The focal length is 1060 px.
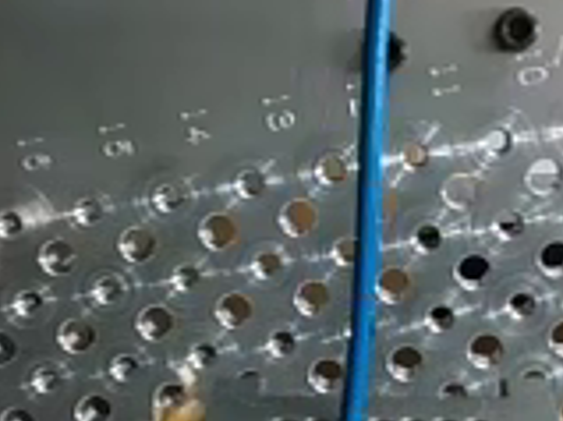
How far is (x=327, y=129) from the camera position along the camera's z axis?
0.255 metres

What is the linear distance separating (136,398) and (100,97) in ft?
0.245

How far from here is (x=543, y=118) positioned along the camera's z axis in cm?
24.8

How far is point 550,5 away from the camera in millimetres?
245

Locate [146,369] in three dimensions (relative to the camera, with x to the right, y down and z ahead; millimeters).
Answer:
(-34, 40, 268)

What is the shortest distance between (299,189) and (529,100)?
0.058 meters

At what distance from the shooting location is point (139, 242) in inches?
10.43

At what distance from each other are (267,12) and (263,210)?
0.152ft

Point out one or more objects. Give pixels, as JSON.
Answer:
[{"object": "blue cable", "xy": [370, 196]}]

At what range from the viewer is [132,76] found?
10.17 inches

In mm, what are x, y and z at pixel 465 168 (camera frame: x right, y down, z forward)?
(44, -10, 252)

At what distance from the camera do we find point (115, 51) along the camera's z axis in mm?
258

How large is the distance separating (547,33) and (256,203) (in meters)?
0.079

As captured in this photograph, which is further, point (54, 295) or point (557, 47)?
point (54, 295)

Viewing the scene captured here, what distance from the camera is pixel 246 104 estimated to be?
0.256m

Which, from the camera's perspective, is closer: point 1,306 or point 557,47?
point 557,47

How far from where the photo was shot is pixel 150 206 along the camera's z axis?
0.262m
